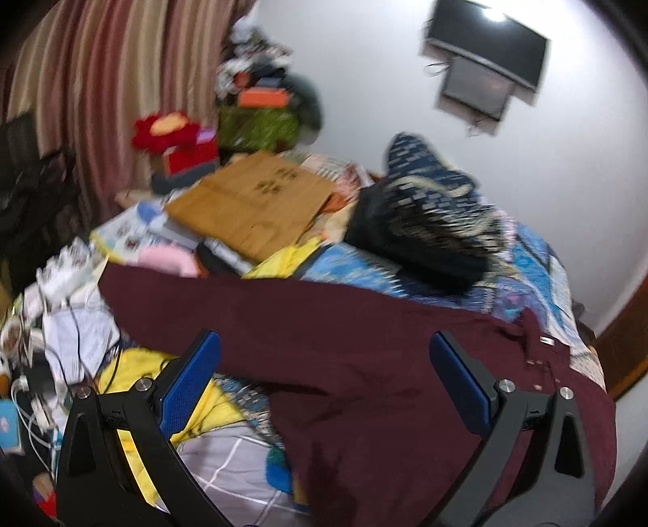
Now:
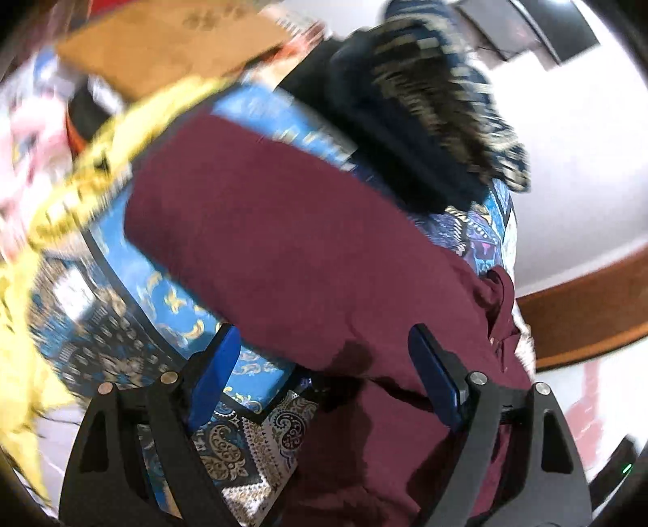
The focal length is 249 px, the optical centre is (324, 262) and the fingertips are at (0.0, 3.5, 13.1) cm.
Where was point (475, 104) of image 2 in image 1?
[445, 218]
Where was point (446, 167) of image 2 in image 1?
[451, 258]
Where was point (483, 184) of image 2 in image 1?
[481, 257]
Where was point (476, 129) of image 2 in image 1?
[451, 231]
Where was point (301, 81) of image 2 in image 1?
[355, 233]
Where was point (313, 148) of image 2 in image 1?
[368, 278]
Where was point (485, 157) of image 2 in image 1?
[466, 243]
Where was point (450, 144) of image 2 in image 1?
[446, 245]
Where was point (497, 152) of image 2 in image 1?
[474, 235]
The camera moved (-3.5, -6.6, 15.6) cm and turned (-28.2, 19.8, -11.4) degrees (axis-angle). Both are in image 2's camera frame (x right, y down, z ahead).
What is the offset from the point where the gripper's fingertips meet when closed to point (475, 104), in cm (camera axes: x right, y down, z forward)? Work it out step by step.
Match in image 1: (445, 218)
Lens distortion: too large to triangulate
Depth: about 14.0 cm
Right of the camera: about 11.9 cm
Down from the camera: about -12.4 cm
Offset = (right, down, depth) - fingertips = (11.9, -12.4, 14.0) - (0.0, 3.5, 13.1) = (11.9, -15.9, 0.9) cm
Would closing now pinch that exact spot? no
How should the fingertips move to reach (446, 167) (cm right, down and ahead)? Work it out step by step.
Match in image 1: (451, 258)
Lens distortion: large, but it has little effect on this depth
With the camera's turn undone = (451, 258) rotated by (28.2, -19.8, 11.4) degrees = (373, 150)
Shift in x = 373 - 446 = -73 px
Pixels from centre = 373 - 324 = 49 px
Depth = (focal length * move right - pixels from centre * move ahead) / shift = (249 * (-3.5) - 49 * 15.6) / (-73) = (-871.5 - 764.4) / (-73) = -1635.9 / (-73) = 22.4 cm
Right of the camera: about 12.6 cm
Down from the camera: about -9.9 cm
Offset = (right, down, depth) - fingertips = (12.6, -9.9, 22.4) - (0.0, 3.5, 13.1) = (12.6, -13.4, 9.3) cm
Would closing now pinch that exact spot? no
